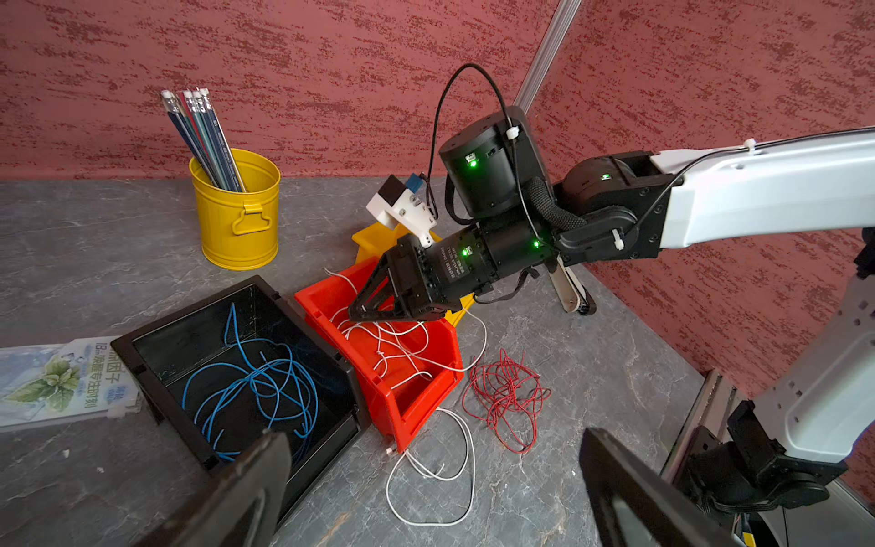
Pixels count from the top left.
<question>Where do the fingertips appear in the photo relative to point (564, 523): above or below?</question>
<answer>Above.</answer>
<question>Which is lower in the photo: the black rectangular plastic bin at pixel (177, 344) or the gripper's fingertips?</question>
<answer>The gripper's fingertips.</answer>
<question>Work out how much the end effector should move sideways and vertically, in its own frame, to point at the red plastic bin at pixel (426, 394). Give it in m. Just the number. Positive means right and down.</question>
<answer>(-0.008, 0.176)</answer>
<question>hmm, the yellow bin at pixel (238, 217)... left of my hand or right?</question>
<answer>left</answer>
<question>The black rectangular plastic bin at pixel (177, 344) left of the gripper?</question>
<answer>Yes.</answer>
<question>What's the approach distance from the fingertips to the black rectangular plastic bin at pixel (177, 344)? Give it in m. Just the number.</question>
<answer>0.157</answer>
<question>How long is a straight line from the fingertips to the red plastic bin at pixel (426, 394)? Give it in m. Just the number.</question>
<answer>0.252</answer>
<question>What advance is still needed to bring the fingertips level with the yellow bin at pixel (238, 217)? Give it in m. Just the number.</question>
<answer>0.285</answer>
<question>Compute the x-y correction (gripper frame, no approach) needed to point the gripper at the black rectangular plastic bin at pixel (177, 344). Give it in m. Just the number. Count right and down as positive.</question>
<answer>(-0.231, 0.092)</answer>
